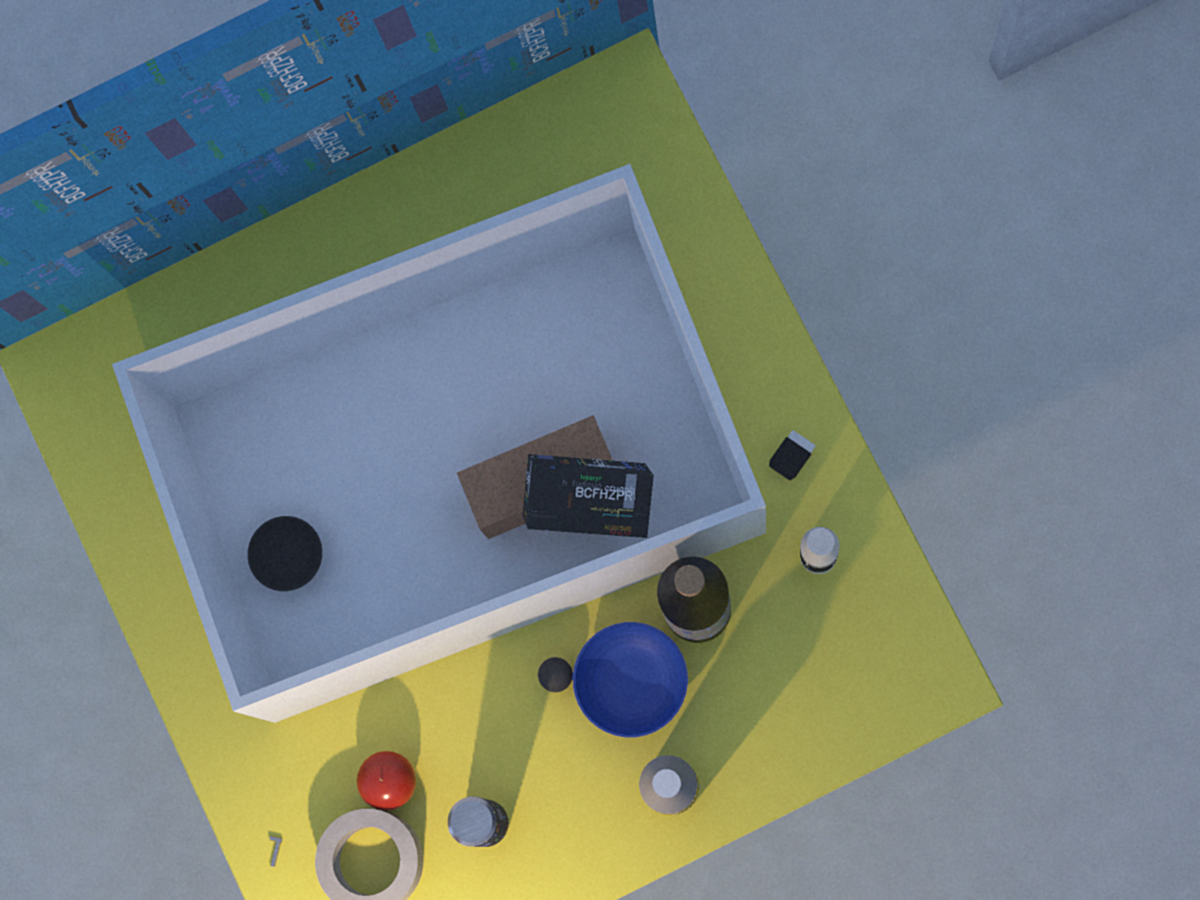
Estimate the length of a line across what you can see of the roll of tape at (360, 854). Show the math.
Real size ≈ 11.8 cm
Endpoints: (316, 854), (422, 854)
Apparent size = 422 − 316 = 106 px
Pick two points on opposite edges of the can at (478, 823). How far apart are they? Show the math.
Real size ≈ 5.2 cm
Endpoints: (478, 797), (478, 846)
Apparent size = 846 − 797 = 49 px
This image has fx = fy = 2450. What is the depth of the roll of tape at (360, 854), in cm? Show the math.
Distance from the camera = focal length × real size ÷ apparent size = 2450 × 11.8 ÷ 106 = 272.7 cm
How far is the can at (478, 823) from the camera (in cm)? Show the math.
Distance from the camera = focal length × real size ÷ apparent size = 2450 × 5.2 ÷ 49 = 260.0 cm
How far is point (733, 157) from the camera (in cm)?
369.5
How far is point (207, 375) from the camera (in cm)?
278.5
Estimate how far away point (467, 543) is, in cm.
280.9
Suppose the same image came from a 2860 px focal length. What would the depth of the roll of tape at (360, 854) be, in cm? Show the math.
Distance from the camera = focal length × real size ÷ apparent size = 2860 × 11.8 ÷ 106 = 318.4 cm
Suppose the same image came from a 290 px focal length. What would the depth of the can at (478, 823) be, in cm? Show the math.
Distance from the camera = focal length × real size ÷ apparent size = 290 × 5.2 ÷ 49 = 30.8 cm
